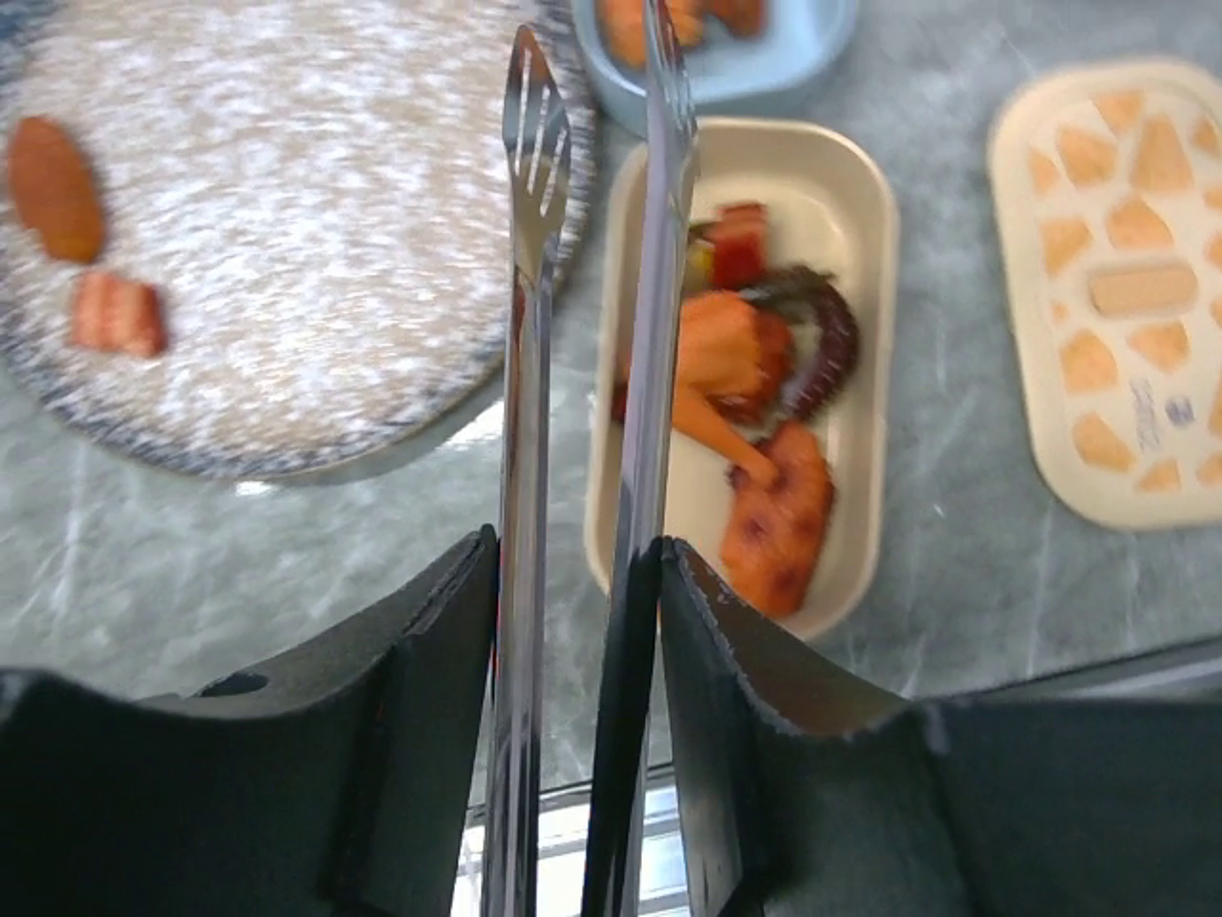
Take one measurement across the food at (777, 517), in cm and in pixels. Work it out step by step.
Actual span ≈ 3.7 cm
Opposite edges: (733, 507), (826, 529)
Span in the image = √((826 − 733)² + (529 − 507)²) = 96 px
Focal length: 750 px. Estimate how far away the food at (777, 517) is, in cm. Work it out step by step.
Distance = focal length × actual span ÷ span in the image = 750 × 3.7 ÷ 96 = 28.9 cm
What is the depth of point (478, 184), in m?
0.31
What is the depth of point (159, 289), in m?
0.32
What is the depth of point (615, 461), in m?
0.29
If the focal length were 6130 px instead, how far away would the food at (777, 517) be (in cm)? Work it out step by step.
Distance = focal length × actual span ÷ span in the image = 6130 × 3.7 ÷ 96 = 236.3 cm
